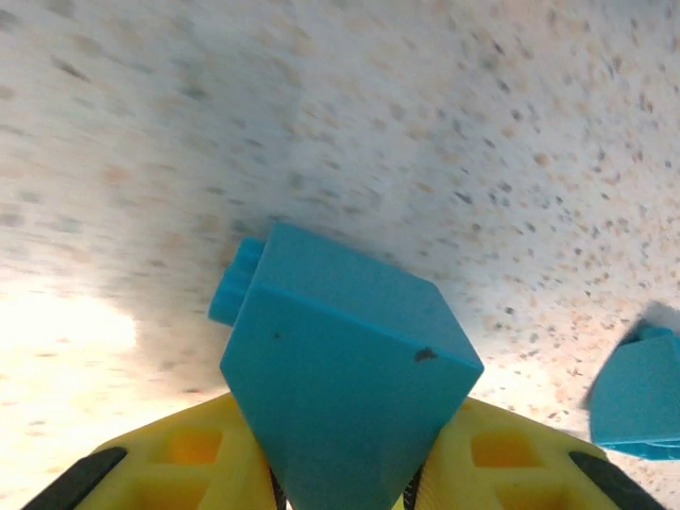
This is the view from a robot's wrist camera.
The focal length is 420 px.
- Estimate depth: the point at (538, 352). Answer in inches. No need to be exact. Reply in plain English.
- Along the camera's viewing axis, the point at (538, 352) is 5 in out.
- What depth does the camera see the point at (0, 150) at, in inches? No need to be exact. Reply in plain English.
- The distance from the camera to the point at (0, 150) is 3 in.
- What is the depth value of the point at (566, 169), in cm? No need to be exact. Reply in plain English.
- In this image, the depth of the point at (566, 169) is roughly 11 cm.
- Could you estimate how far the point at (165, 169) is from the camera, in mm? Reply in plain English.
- From where the picture was taken, the point at (165, 169) is about 82 mm away.
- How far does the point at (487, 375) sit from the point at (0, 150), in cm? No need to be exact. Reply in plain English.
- The real-world distance between the point at (0, 150) and the point at (487, 375) is approximately 13 cm.
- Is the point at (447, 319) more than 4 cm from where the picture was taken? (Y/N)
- Y
